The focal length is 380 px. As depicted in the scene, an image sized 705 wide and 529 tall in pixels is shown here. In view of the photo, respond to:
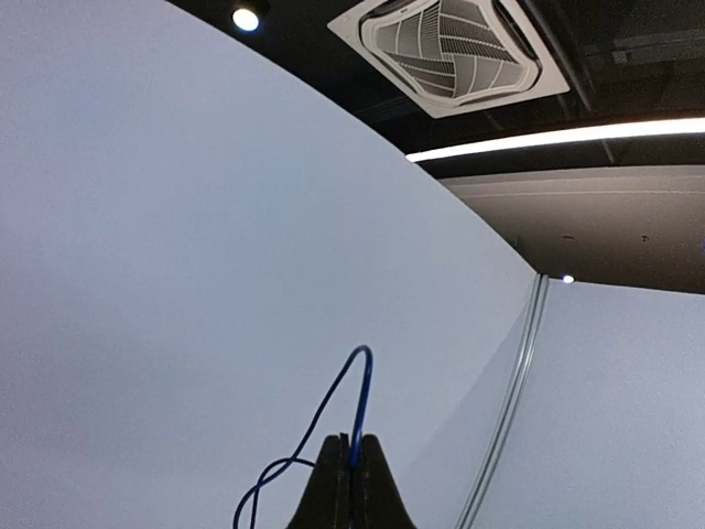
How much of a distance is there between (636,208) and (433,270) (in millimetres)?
2489

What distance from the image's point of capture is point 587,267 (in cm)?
339.7

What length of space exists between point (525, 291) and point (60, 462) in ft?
3.041

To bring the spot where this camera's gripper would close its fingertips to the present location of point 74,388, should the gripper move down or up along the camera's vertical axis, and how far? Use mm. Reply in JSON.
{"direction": "down", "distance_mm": 77}

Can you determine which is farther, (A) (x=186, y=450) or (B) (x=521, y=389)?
(B) (x=521, y=389)

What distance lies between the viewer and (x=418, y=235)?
566 millimetres

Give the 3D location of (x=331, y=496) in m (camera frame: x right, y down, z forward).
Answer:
(-0.004, 0.047, 0.065)

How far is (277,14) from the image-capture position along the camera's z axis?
2.207m

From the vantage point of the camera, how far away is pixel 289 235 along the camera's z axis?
0.429 metres

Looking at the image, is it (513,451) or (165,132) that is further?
(513,451)

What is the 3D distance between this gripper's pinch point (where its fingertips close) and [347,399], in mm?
436

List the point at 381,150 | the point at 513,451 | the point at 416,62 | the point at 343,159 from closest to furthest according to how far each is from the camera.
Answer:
the point at 343,159 → the point at 381,150 → the point at 513,451 → the point at 416,62

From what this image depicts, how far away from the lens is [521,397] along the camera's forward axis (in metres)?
0.815

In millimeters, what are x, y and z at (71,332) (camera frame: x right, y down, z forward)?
(-269, 70, 290)

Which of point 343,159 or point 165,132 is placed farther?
point 343,159

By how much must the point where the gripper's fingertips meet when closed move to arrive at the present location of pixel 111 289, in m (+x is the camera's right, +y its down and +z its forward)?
(-0.231, -0.023, 0.222)

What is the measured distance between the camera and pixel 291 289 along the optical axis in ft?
1.431

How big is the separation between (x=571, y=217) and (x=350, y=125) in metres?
2.831

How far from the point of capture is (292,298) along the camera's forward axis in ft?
1.439

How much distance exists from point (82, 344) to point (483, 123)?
281.0 cm

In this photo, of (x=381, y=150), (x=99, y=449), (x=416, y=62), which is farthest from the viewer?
(x=416, y=62)

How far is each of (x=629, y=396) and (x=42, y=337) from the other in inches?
39.13

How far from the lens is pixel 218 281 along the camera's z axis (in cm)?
38.2

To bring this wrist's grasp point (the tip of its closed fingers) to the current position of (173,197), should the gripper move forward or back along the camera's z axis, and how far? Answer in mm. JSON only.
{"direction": "forward", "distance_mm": 249}

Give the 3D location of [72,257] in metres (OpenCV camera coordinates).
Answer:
(-0.262, -0.002, 0.289)

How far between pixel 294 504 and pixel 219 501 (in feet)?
0.391

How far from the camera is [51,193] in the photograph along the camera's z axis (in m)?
0.271
